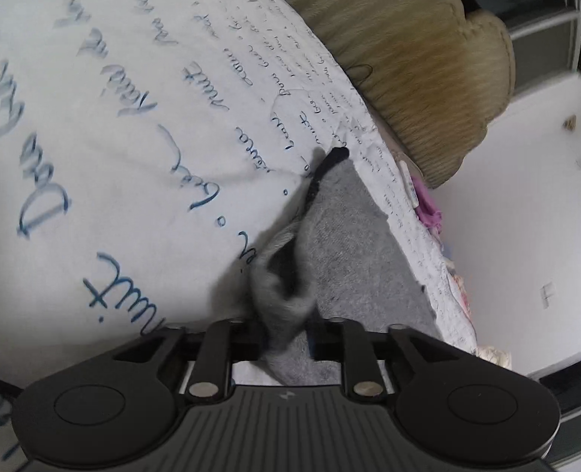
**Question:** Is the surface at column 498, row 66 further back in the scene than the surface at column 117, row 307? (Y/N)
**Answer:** Y.

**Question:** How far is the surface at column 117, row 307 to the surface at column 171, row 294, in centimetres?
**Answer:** 2.4

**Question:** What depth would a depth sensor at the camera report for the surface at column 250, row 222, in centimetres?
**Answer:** 15.4

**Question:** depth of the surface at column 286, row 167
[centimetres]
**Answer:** 20.9

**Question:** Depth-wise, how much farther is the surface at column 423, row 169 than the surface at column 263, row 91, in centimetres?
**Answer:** 141.3

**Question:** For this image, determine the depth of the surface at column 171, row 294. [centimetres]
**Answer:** 10.2

